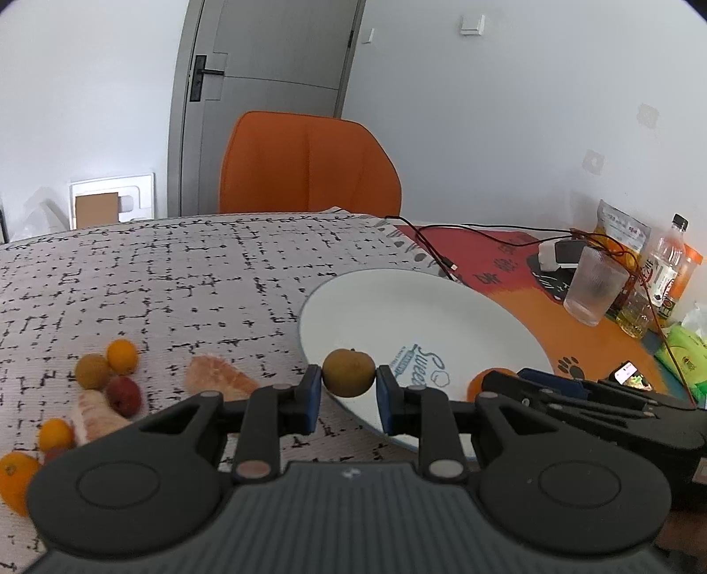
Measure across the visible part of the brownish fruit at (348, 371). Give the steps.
True span ~ 2.2 cm
Endpoints: (348, 349), (348, 397)
Span in the image = 397 - 349 = 48 px
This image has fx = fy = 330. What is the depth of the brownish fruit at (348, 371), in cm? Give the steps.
Depth = focal length * true span / span in the image = 330 * 2.2 / 48 = 15.1 cm
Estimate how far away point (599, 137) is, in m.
0.553
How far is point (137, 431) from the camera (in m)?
0.063
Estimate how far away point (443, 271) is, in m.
0.402
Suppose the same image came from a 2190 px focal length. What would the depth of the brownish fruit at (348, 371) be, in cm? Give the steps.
Depth = focal length * true span / span in the image = 2190 * 2.2 / 48 = 100.4 cm
